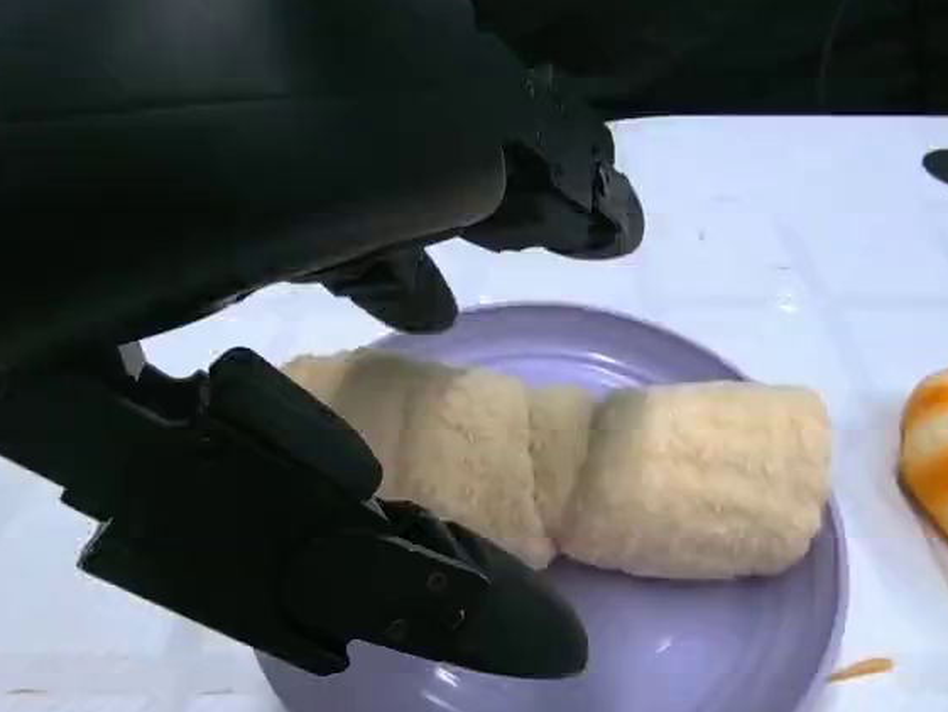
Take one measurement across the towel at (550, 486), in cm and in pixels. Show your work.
Physical span ~ 5.6 cm
Edges: (544, 564), (560, 386)
Span in pixels = sqrt((560 - 544)**2 + (564 - 386)**2) = 179 px
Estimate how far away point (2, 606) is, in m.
0.222
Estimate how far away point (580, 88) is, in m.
0.724
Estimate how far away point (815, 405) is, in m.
0.196
